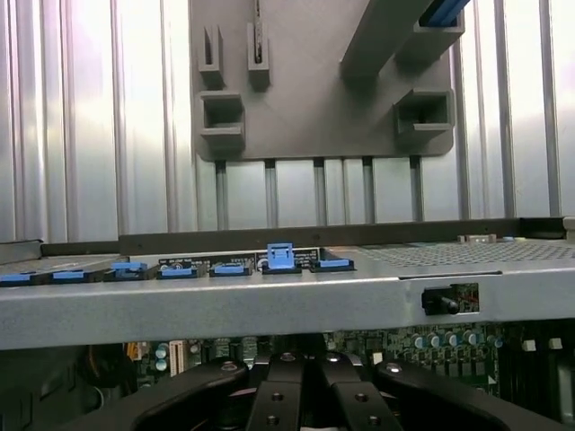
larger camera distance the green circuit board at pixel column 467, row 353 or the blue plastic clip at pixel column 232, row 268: The green circuit board
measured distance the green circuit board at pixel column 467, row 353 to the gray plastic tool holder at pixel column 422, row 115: 18.7 cm
